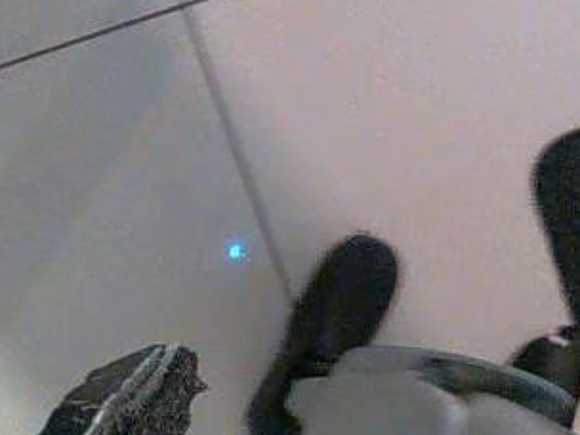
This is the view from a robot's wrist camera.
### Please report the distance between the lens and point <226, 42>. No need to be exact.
627 millimetres

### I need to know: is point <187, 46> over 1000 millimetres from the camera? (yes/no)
no

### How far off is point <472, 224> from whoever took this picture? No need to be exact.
667 millimetres

